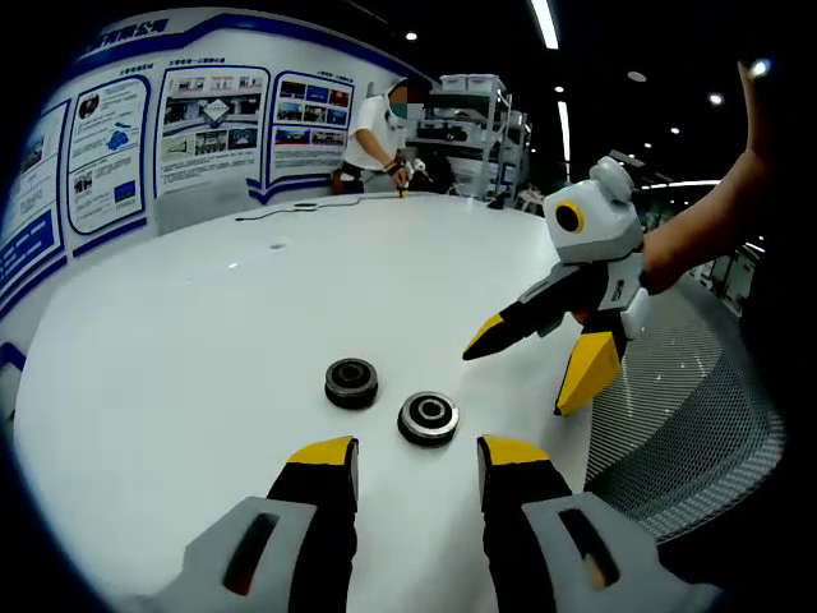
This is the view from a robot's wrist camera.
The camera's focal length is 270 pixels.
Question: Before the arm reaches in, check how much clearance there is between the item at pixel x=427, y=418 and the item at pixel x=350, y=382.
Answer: 28 mm

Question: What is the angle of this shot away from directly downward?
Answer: 60 degrees

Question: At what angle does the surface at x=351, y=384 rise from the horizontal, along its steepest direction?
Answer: 7 degrees

